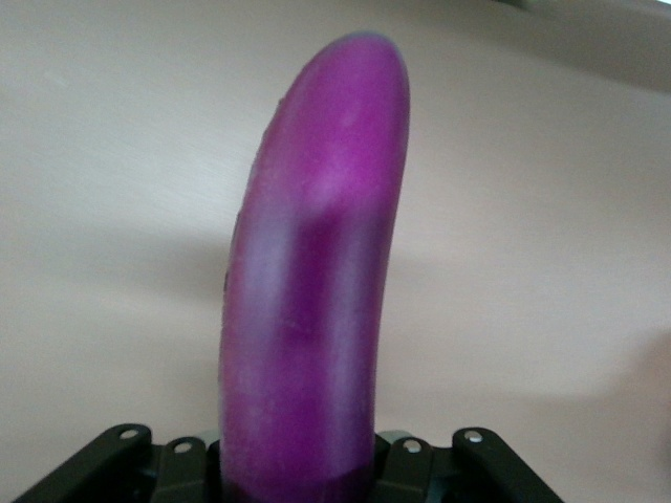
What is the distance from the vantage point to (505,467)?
0.316 feet

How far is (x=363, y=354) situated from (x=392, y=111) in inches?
2.68

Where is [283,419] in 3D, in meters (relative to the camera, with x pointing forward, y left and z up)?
(0.094, 0.013, -0.038)

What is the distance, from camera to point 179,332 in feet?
0.706

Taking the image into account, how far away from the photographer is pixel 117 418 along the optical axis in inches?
8.37

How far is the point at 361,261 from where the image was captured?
0.349 feet

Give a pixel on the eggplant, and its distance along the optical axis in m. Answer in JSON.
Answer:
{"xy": [315, 283], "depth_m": 0.100}

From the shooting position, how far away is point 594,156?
25.3 cm

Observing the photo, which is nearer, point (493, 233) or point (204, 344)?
point (204, 344)

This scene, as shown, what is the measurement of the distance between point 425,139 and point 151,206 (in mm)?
154

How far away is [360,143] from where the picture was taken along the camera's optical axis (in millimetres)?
106

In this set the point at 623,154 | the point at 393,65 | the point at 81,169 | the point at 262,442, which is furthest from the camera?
the point at 623,154

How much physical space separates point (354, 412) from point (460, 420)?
0.175 metres

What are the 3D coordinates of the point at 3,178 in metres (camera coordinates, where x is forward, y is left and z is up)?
(0.195, 0.162, 0.038)

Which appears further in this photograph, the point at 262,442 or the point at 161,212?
the point at 161,212

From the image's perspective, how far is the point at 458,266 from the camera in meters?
0.242

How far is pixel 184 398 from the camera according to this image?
0.218m

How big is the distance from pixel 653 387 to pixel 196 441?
0.301 meters
